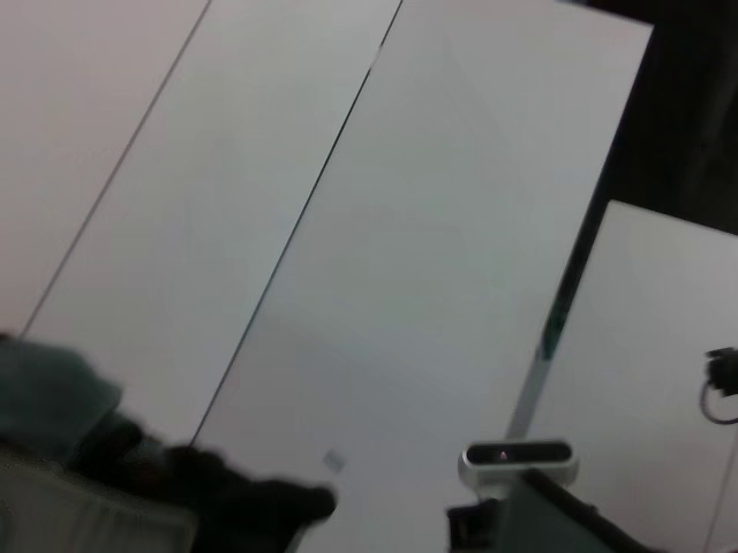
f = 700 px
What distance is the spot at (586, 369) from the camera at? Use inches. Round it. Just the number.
62

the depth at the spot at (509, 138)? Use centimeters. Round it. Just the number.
110

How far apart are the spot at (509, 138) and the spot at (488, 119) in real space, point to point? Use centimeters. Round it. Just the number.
5

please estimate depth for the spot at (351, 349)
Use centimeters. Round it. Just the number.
103

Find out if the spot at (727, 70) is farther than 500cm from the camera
nope

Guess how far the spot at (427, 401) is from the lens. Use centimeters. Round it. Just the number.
101

